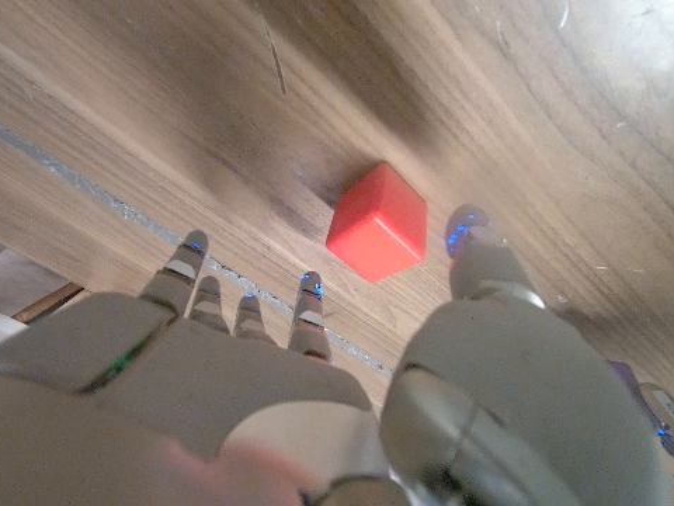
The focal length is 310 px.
> Guess how far the spot at pixel (x=393, y=51) is from the lens.
14.2 centimeters
> Find the red block and give the pixel.
(x=378, y=222)
> Locate the table and estimate the distance from the camera (cm).
(x=136, y=97), 18.3 centimeters
> Depth of the spot at pixel (x=124, y=62) from the viewer?
16.8 centimeters
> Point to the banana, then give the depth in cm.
not visible
